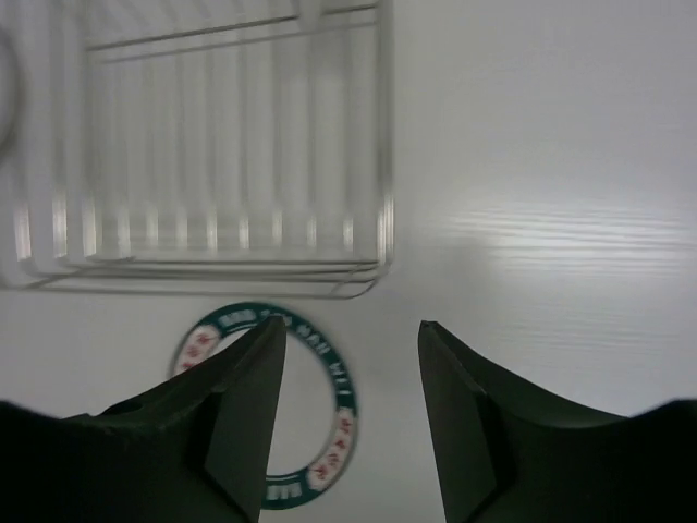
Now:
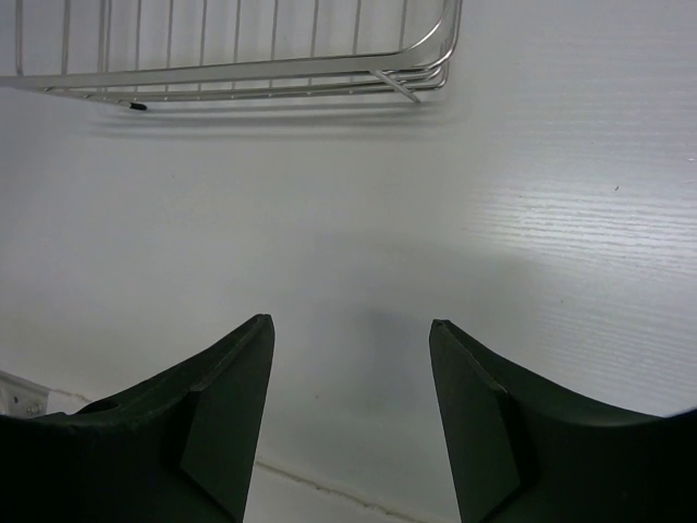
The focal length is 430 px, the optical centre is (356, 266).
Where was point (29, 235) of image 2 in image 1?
[19, 368]
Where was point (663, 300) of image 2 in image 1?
hidden
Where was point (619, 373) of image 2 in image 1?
hidden
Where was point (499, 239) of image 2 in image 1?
hidden
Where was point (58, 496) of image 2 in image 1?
on the gripper
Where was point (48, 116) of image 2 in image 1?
[28, 259]
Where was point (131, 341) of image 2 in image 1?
hidden
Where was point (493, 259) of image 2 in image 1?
hidden
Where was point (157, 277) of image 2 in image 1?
hidden
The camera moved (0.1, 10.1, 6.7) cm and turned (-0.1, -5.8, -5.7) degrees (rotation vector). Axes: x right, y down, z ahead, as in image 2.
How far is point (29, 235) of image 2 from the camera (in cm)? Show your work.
Match in image 1: (19, 368)
Lens distortion: small
Without the rotation = (19, 368) rotated by (0.1, 5.8, 5.7) degrees = (77, 331)
Parallax in y = 331 − 235 = 96 px
Pixels from centre = 331 − 266 = 65 px
Depth = (focal length × move down − pixels from centre × move ahead) ÷ parallax = (430 × 10.1 − 65 × 6.7) ÷ 96 = (4343 − 435.5) ÷ 96 = 3907.5 ÷ 96 = 40.7 cm
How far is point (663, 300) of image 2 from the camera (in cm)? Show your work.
Match in image 1: hidden, so can't triangulate
Depth ≈ 23.2 cm
